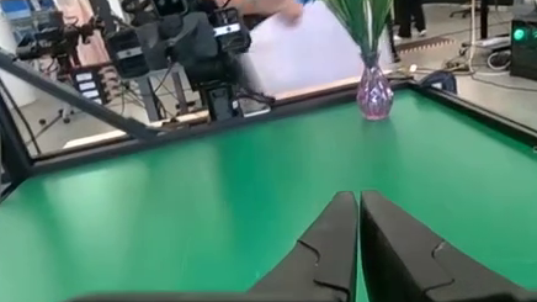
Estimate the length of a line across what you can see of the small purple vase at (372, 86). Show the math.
Physical size ≈ 5.0 cm
Endpoints: (359, 86), (389, 86)
Size in pixels = 389 − 359 = 30 px
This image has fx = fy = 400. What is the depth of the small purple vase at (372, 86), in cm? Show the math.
Distance from the camera = focal length × physical size ÷ size in pixels = 400 × 5.0 ÷ 30 = 66.7 cm
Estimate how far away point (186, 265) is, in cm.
36.6
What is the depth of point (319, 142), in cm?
60.4
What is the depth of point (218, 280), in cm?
34.0
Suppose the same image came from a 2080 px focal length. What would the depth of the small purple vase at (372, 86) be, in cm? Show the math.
Distance from the camera = focal length × physical size ÷ size in pixels = 2080 × 5.0 ÷ 30 = 346.7 cm
